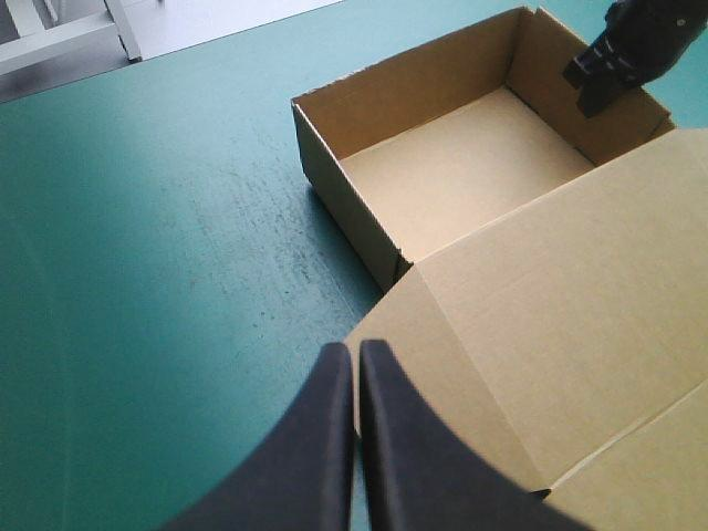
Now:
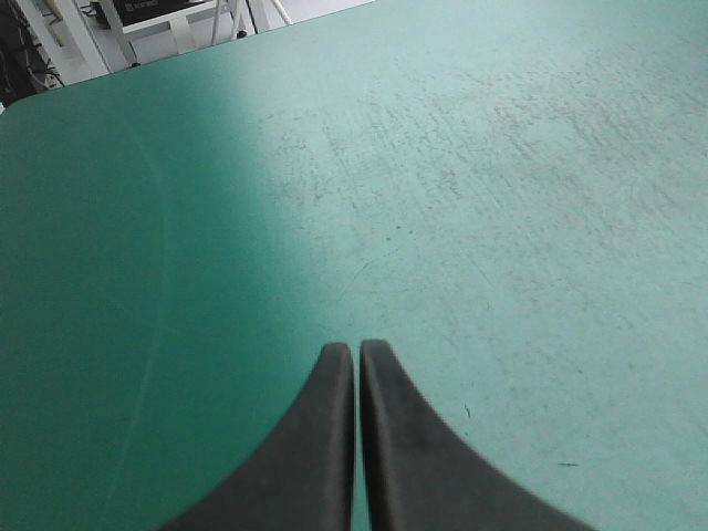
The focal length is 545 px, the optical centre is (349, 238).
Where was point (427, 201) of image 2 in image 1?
[284, 286]
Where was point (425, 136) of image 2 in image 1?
[280, 214]
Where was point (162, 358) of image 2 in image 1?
[76, 457]
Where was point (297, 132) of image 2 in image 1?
[166, 206]
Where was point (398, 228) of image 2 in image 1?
[262, 314]
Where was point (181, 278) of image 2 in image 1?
[80, 375]
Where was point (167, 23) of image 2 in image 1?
out of view
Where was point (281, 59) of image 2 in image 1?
[141, 110]
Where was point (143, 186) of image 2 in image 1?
[23, 272]
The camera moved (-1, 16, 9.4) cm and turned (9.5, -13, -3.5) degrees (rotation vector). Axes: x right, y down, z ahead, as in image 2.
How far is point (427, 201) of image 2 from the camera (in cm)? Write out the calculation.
In image 1: (284, 286)
Lens distortion: small
Without the rotation = (284, 286) rotated by (-9.5, 13, 3.5) degrees = (403, 379)
Disparity in y = 379 - 201 = 178 px
Pixels from centre = 379 - 238 = 141 px
Depth = (focal length * move down - pixels from centre * move ahead) / disparity = (545 * 16 - 141 * 9.4) / 178 = (8720 - 1325.4) / 178 = 7394.6 / 178 = 41.5 cm
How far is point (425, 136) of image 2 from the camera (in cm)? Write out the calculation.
In image 1: (280, 214)
Lens distortion: small
Without the rotation = (280, 214) rotated by (-9.5, 13, 3.5) degrees = (403, 305)
Disparity in y = 305 - 136 = 169 px
Pixels from centre = 305 - 238 = 67 px
Depth = (focal length * move down - pixels from centre * move ahead) / disparity = (545 * 16 - 67 * 9.4) / 169 = (8720 - 629.8) / 169 = 8090.2 / 169 = 47.9 cm
